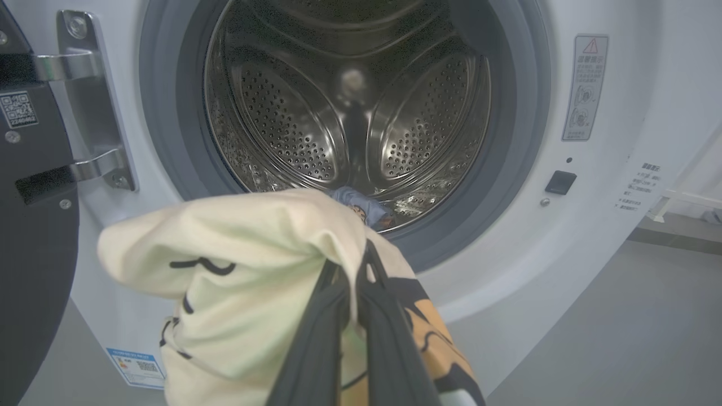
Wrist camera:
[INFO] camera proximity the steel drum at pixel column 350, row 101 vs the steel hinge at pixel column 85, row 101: steel hinge
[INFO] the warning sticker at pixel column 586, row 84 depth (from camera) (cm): 20.8
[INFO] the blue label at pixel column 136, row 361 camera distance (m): 0.372
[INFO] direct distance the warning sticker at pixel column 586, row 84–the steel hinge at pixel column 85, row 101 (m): 0.387
